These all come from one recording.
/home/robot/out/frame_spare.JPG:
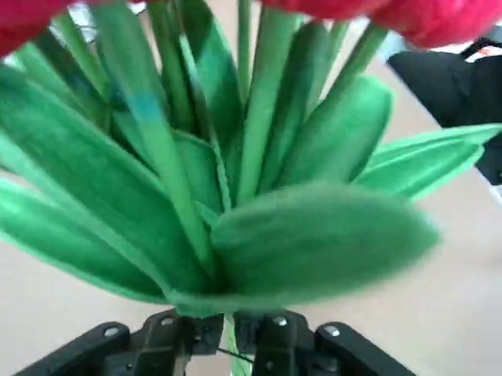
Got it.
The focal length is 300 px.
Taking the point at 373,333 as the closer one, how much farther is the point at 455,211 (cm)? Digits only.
13.6
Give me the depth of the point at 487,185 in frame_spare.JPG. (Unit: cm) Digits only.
83.9
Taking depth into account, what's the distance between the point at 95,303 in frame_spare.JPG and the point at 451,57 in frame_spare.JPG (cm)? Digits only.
143.8
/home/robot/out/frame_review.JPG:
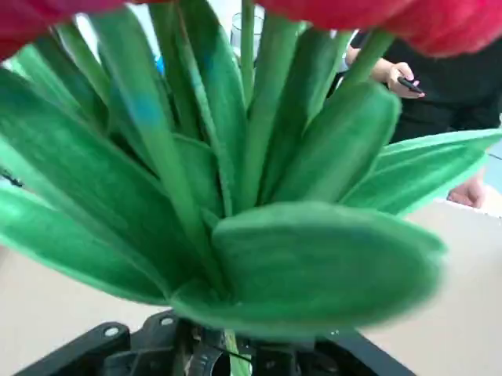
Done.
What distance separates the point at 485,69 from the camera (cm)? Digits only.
85.9
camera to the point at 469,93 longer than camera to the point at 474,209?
yep
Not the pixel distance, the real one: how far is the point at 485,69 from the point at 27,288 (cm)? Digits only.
119.0
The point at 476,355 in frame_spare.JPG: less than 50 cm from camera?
nope
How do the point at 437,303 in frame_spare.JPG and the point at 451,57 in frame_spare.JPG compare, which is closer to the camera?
point at 437,303 in frame_spare.JPG
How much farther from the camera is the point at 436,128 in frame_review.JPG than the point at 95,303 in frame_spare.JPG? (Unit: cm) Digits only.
46.6
